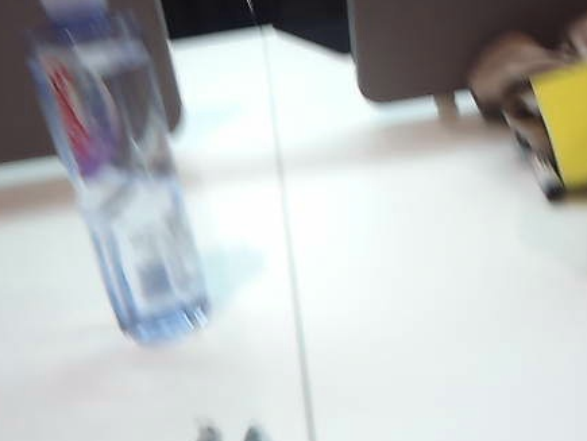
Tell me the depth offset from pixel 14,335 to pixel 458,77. Approx. 0.246 m.
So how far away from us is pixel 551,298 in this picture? Approx. 0.386 m.
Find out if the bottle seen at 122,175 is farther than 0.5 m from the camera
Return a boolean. False
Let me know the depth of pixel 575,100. Approx. 0.501 m.
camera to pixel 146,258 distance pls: Approx. 0.373 m.
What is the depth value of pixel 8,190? Approx. 0.687 m.
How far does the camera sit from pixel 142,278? Approx. 0.379 m.
